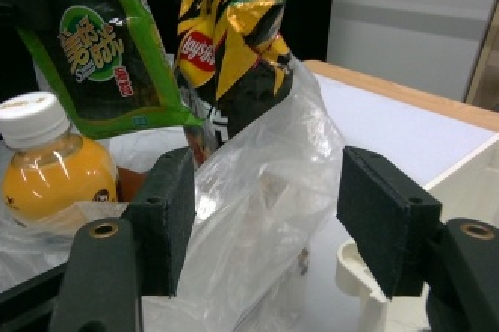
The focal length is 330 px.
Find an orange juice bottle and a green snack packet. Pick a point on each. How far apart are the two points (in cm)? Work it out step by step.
Orange juice bottle: pixel (61, 172), depth ≈ 16.6 cm
Green snack packet: pixel (99, 56), depth ≈ 22.7 cm
Gap across the image ≈ 7.7 cm
Depth gap = 22.7 − 16.6 = 6.1 cm
Straight-line distance = √(gap across the image² + depth gap²) = √(7.7² + 6.1²) = 9.8 cm
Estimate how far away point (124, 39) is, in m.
0.219
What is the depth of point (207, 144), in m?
0.233
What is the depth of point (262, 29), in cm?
18.3
